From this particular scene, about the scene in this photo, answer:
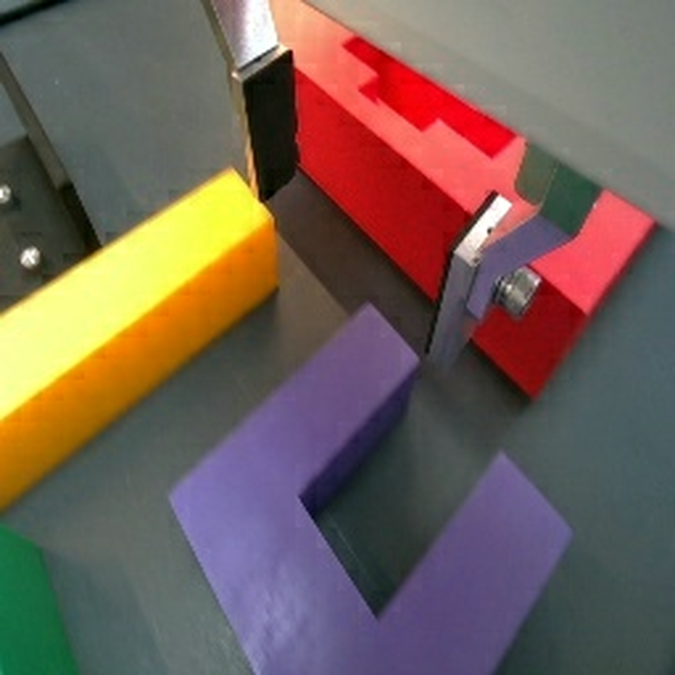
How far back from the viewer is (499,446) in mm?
184

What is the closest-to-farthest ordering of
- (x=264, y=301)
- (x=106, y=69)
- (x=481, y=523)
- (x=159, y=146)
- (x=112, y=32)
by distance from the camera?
(x=481, y=523) → (x=264, y=301) → (x=159, y=146) → (x=106, y=69) → (x=112, y=32)

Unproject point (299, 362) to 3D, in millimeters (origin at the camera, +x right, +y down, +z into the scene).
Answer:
(-15, 9, 203)

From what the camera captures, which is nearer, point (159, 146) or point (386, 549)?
point (386, 549)

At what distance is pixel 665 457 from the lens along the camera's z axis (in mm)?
182

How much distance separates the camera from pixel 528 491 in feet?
0.47

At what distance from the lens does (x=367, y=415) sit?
158 millimetres

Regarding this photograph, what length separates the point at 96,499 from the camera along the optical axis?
17.2cm

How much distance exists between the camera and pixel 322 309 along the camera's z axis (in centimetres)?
21.7

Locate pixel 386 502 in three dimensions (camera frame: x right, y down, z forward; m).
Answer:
(0.024, 0.052, 0.173)

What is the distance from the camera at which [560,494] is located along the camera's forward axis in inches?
6.86

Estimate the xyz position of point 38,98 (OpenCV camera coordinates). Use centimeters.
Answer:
(-21.7, -13.3, 30.3)

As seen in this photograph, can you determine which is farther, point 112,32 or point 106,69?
point 112,32

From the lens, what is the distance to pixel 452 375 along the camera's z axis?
0.20 m

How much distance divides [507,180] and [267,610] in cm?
16.1

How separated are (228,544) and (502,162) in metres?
0.17

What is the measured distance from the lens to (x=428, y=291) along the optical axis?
0.21 metres

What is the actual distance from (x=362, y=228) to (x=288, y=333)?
6.6cm

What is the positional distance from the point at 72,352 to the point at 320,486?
105mm

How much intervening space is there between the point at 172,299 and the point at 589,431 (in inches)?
7.57

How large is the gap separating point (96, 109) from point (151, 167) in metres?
0.07

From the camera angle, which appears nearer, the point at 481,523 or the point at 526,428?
the point at 481,523

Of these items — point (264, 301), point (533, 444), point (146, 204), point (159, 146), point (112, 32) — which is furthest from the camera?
point (112, 32)
